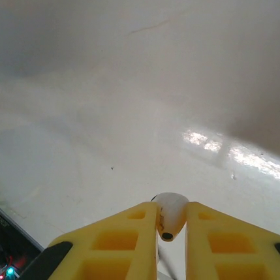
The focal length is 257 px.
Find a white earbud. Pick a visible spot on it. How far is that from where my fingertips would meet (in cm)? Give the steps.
Where the fingertips would meet: at (172, 215), depth ≈ 9.4 cm
White earbud: at (170, 218), depth ≈ 8.4 cm
Ahead = object depth − fingertip depth = 8.4 − 9.4 = -1.0 cm
Right of the fingertips ≈ -0.1 cm
Down from the fingertips ≈ -0.3 cm
Distance = √(ahead² + right² + down²) = √((-1.0)² + (-0.1)² + (-0.3)²) = 1.0 cm
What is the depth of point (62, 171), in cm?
21.3
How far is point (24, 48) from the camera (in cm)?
19.2
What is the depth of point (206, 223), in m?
0.073
